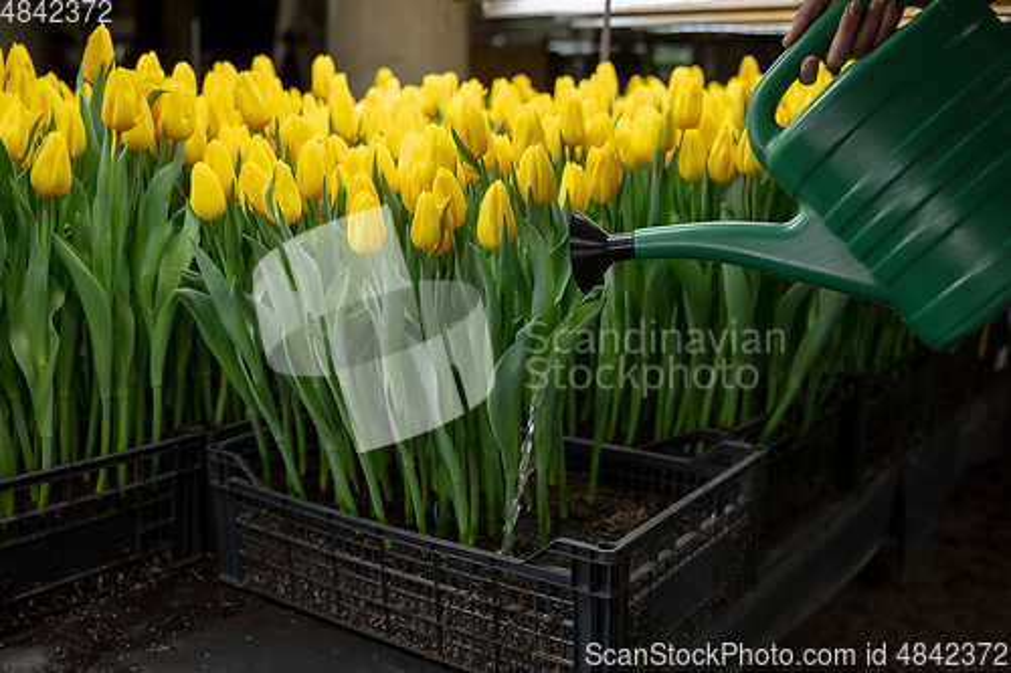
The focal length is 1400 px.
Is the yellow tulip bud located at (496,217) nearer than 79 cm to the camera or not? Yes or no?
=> No
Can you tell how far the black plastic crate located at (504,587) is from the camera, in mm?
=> 1280 mm
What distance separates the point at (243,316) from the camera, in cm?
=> 140.9 cm
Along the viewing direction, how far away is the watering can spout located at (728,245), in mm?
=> 1142 mm
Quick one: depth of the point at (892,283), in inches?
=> 43.3 in
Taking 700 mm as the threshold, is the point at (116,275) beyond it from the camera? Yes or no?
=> Yes
